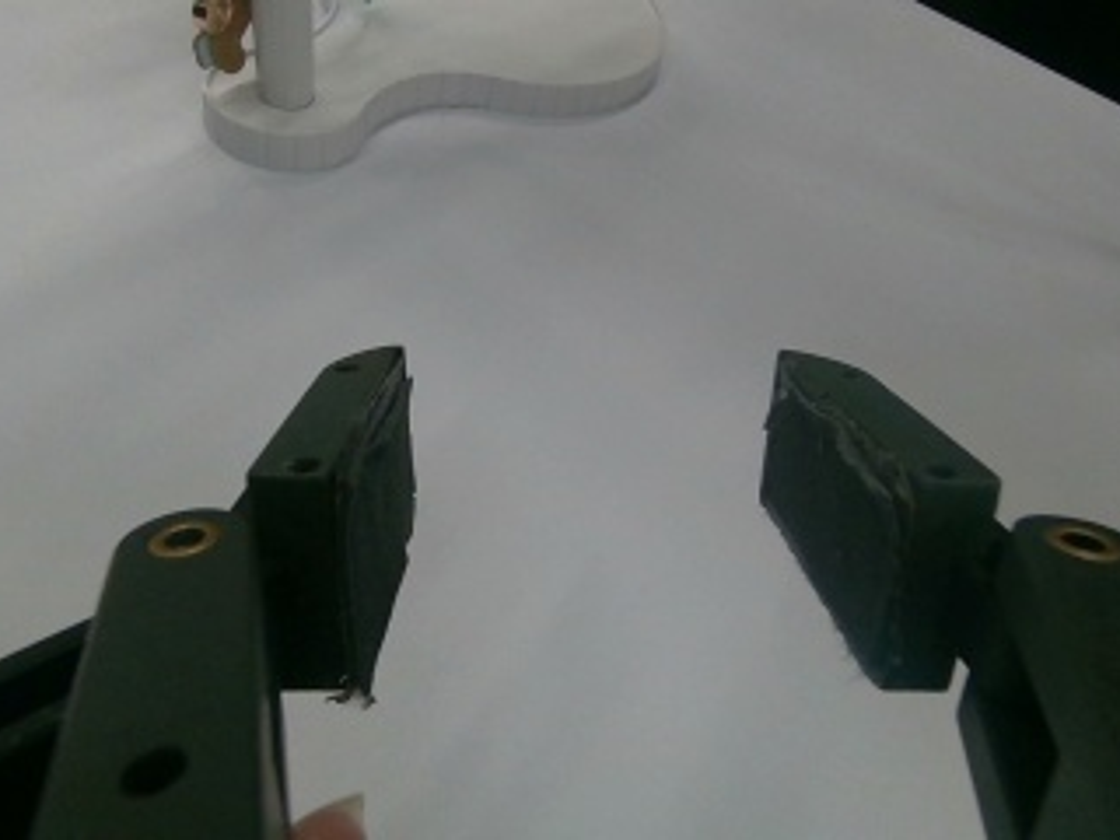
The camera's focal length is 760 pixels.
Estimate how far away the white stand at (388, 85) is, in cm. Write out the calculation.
Real span ≈ 19.3 cm
Endpoints: (208, 85), (649, 85)
Span in pixels = 649 - 208 = 441 px
Distance from the camera = focal length · real span / span in pixels = 760 · 19.3 / 441 = 33.3 cm
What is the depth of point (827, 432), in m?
0.094
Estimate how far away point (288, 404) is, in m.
0.218
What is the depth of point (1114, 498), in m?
0.274
